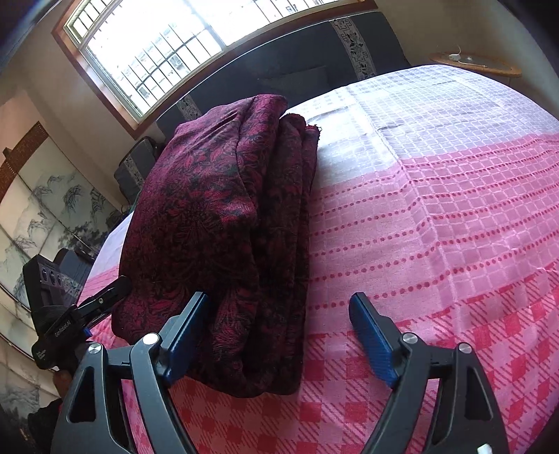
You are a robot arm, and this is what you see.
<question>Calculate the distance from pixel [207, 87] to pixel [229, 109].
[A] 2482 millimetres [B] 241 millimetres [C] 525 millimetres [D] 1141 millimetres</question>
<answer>D</answer>
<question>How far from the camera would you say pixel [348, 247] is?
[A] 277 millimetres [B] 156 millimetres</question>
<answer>B</answer>
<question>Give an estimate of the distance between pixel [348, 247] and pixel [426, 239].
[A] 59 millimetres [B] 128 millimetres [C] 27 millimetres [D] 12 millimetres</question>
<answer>A</answer>
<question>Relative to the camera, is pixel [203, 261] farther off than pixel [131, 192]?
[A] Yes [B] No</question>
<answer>B</answer>
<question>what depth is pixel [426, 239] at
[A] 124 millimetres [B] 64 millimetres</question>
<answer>A</answer>
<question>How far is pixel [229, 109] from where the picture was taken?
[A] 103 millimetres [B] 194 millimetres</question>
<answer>B</answer>
